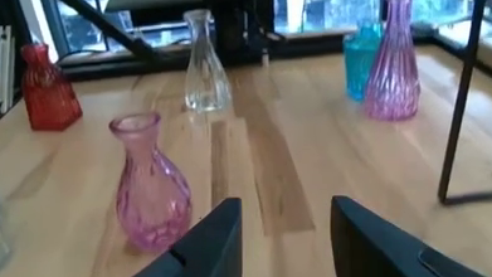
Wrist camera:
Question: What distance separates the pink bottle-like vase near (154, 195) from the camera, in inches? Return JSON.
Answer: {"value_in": 12.1}

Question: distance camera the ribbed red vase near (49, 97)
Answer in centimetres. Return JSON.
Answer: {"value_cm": 54.3}

